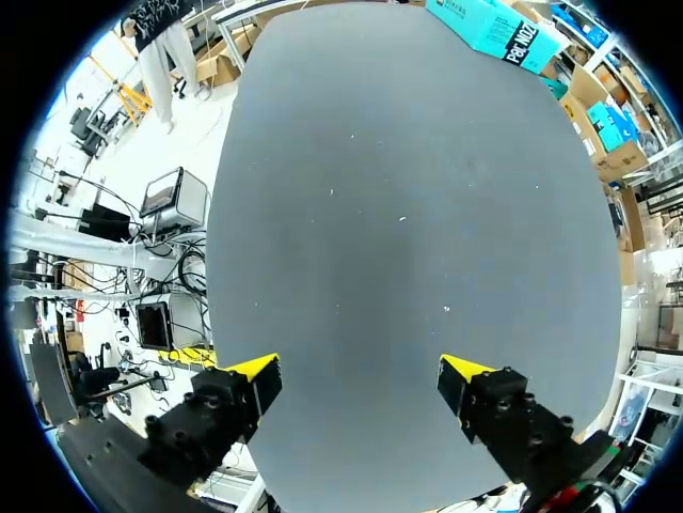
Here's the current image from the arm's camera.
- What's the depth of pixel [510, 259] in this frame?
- It's 207 millimetres away.
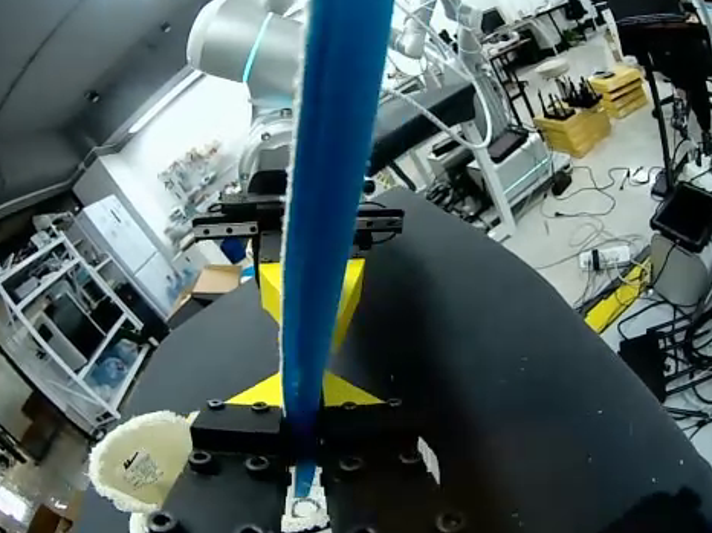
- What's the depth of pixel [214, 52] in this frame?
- It's 250 millimetres away.
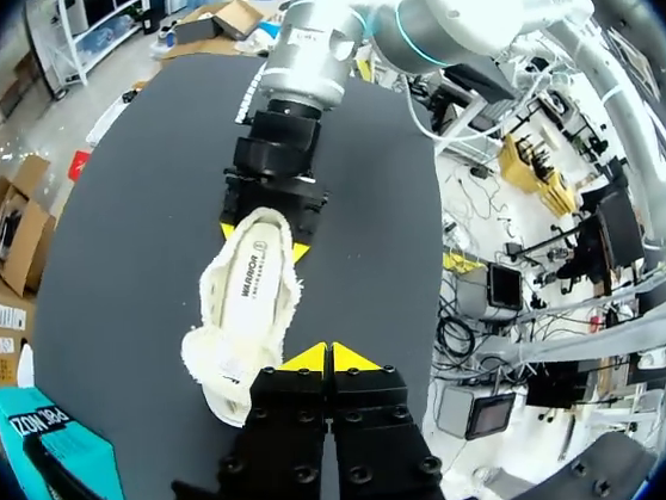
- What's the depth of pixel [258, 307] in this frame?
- It's 286 millimetres away.
